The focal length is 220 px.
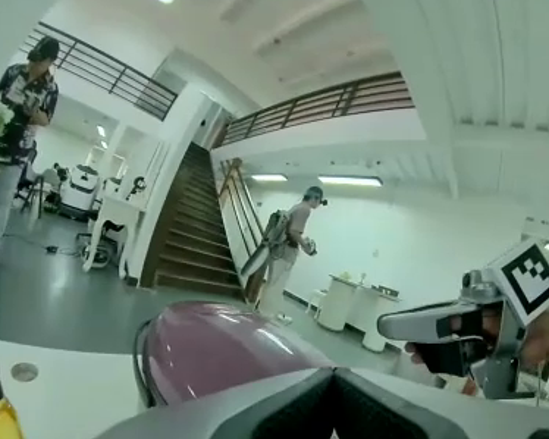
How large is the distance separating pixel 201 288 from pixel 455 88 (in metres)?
3.42

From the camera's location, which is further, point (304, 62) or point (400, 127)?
point (304, 62)

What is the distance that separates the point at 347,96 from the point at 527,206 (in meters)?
3.15

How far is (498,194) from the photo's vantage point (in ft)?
6.83

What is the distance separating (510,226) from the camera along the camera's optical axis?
185.4 cm

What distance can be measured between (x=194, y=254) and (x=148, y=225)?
992 millimetres

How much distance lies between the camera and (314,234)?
421.9 cm

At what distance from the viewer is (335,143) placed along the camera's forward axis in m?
2.84

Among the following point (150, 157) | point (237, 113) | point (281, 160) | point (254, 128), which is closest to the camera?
point (150, 157)

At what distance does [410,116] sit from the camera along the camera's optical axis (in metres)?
2.09

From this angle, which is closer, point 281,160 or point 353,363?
point 353,363

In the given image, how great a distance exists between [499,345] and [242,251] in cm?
367.3

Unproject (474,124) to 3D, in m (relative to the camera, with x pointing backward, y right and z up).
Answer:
(-1.560, 1.829, 1.040)

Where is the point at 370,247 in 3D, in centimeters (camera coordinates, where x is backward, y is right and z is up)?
(-326.7, 151.7, -41.6)

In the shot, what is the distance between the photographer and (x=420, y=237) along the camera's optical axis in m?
2.73

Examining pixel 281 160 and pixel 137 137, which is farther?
pixel 137 137

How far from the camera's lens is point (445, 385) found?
1487mm

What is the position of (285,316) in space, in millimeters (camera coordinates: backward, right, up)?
(-2713, 110, -1256)

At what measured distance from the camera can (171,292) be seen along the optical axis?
7.632 ft

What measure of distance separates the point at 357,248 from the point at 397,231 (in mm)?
717

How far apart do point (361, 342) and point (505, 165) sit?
2877 millimetres

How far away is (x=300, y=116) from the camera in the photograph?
152.10 inches

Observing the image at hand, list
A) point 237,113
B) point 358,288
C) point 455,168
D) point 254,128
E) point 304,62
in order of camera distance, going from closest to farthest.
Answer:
point 455,168, point 358,288, point 254,128, point 304,62, point 237,113
